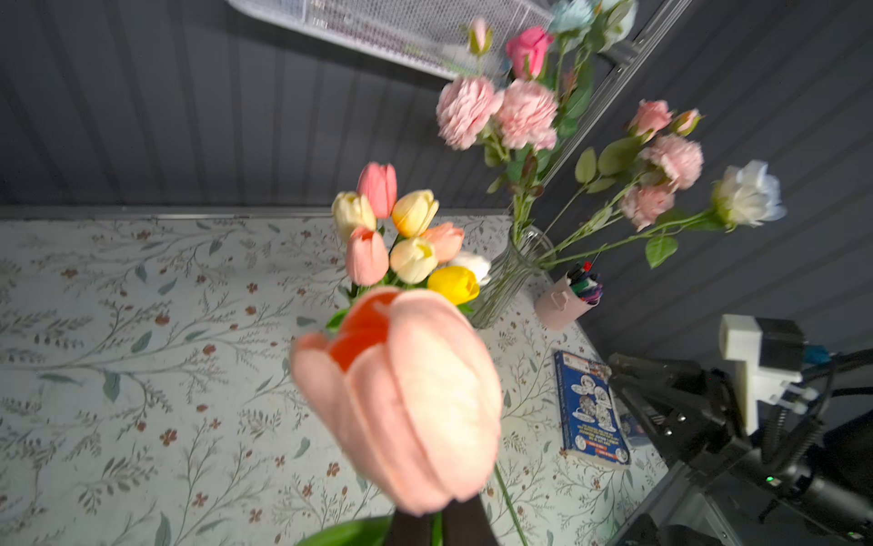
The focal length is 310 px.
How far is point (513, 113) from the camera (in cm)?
34.6
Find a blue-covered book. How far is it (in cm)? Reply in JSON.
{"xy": [592, 431], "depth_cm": 59.1}
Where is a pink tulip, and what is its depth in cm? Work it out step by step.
Pixel: (398, 431)
Endpoints: (342, 449), (485, 346)
Apparent size = √((485 - 342)² + (449 - 346)²) = 176 px
Actual size ≈ 3.2 cm
Depth = focal length · actual size / apparent size = 310 · 3.2 / 176 = 5.6 cm
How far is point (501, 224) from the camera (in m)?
0.916
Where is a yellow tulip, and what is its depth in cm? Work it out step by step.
Pixel: (413, 213)
Endpoints: (395, 226), (435, 200)
Apparent size = √((435 - 395)² + (226 - 200)²) = 48 px
Actual size ≈ 4.1 cm
Depth = focal length · actual size / apparent size = 310 · 4.1 / 48 = 26.5 cm
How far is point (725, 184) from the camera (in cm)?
38.0
